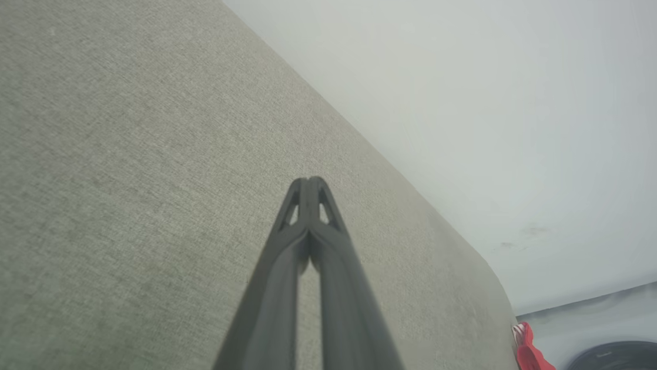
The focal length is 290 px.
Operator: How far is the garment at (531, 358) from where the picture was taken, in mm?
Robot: 489 mm
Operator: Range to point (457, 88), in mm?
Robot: 598 mm
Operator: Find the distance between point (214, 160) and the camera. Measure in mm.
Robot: 215 mm
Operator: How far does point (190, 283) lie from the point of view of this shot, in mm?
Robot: 167 mm
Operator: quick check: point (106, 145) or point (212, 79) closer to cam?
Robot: Point (106, 145)
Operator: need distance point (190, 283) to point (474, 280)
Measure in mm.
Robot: 476 mm
